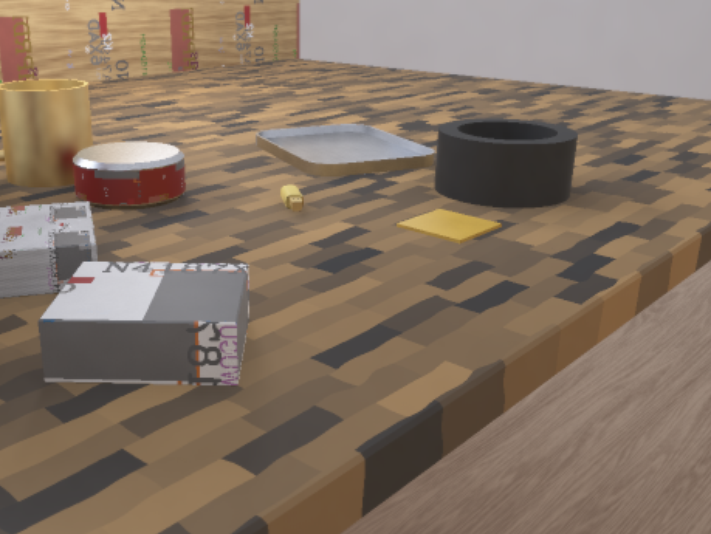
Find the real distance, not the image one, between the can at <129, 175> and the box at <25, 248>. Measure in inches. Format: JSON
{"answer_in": 6.5}

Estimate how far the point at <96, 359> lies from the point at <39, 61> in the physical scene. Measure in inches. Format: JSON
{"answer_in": 37.3}

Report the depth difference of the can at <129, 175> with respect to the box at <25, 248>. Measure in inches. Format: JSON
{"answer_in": 6.1}

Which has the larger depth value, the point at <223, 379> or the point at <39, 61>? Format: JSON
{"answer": "point at <39, 61>"}

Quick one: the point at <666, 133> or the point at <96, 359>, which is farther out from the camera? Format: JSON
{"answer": "point at <666, 133>"}

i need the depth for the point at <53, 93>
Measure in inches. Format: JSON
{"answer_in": 24.1}

